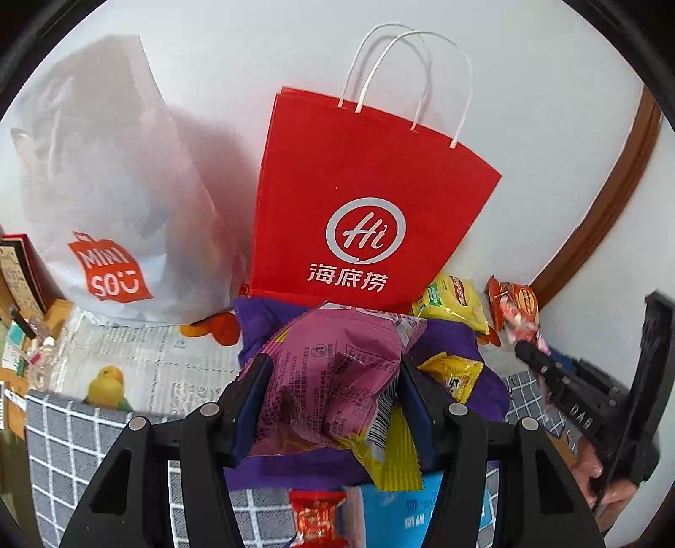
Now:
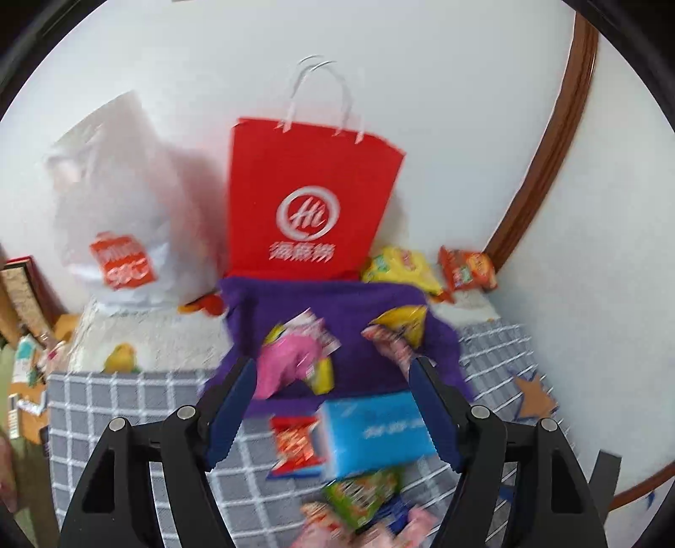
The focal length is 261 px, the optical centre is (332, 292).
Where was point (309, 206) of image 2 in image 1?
[369, 223]
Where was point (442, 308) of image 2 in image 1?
[490, 353]
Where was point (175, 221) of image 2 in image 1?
[180, 222]
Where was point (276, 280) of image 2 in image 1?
[310, 308]
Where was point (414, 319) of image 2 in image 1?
[467, 375]
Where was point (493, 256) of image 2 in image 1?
[540, 291]
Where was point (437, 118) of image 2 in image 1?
[520, 133]
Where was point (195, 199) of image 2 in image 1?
[214, 188]
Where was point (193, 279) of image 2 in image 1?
[201, 297]
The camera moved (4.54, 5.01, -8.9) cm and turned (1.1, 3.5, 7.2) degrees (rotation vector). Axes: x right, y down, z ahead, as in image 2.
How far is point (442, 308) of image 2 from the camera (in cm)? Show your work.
In image 1: (490, 353)
Lens distortion: too large to triangulate
Estimated depth ≈ 52.3 cm
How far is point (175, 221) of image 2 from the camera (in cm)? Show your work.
In image 1: (180, 222)
Lens distortion: too large to triangulate
Estimated depth ≈ 27.5 cm
